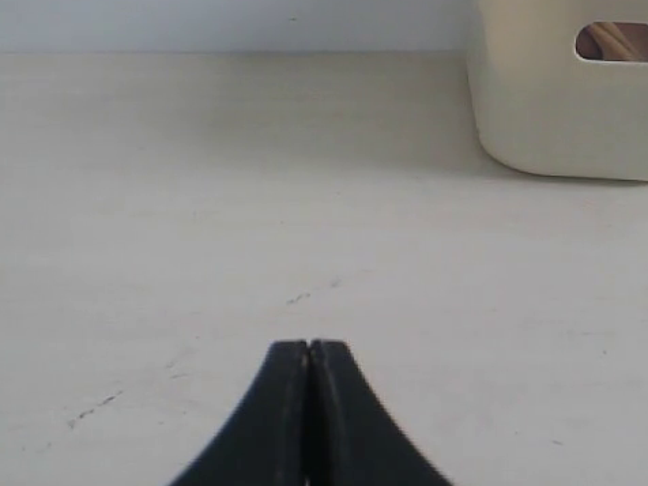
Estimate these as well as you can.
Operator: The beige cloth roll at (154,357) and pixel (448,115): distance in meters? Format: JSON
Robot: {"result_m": null}
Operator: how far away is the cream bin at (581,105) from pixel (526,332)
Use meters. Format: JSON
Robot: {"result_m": 0.166}
